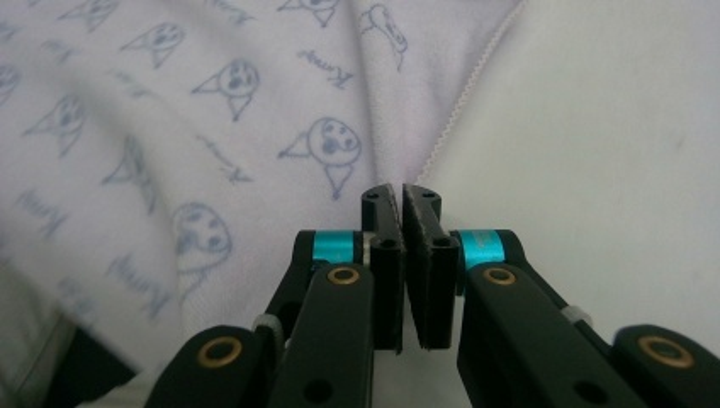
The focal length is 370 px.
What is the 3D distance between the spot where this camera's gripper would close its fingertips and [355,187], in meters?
0.02

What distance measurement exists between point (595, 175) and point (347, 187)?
3.11 inches

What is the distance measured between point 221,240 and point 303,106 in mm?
61

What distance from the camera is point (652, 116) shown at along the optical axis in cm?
12.4

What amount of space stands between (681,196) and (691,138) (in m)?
0.02

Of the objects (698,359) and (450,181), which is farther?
(450,181)

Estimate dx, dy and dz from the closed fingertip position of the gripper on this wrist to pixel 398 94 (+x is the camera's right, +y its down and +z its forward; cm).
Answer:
(0.5, -4.6, 2.2)

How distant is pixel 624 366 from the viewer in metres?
0.06

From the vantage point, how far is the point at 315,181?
0.12m

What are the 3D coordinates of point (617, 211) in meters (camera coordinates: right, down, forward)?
(0.078, 0.002, 0.111)

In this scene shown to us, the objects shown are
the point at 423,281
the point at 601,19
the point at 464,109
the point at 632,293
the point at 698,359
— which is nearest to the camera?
the point at 698,359

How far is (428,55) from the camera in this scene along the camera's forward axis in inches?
5.72

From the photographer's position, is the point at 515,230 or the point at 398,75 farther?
the point at 398,75

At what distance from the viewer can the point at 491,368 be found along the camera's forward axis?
6.3cm

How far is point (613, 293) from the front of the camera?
3.95 inches

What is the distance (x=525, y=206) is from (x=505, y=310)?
0.06m

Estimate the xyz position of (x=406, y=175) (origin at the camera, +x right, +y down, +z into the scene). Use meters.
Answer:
(0.015, -0.009, 0.117)

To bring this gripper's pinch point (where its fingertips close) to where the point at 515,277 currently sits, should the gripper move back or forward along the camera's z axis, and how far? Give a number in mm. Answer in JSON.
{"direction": "back", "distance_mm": 43}

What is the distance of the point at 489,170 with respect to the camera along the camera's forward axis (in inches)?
4.77

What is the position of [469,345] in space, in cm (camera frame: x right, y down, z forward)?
(2.1, 2.8, 7.1)

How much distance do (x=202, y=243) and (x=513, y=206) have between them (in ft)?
0.30

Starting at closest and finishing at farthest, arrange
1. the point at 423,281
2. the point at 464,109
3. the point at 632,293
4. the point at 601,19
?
the point at 423,281 < the point at 632,293 < the point at 464,109 < the point at 601,19

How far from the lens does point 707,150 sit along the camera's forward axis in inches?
4.58

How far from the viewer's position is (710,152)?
0.380 ft

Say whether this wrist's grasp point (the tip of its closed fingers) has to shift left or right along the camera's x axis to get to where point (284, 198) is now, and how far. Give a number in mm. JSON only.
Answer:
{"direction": "left", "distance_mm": 33}

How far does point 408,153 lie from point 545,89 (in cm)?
5.9
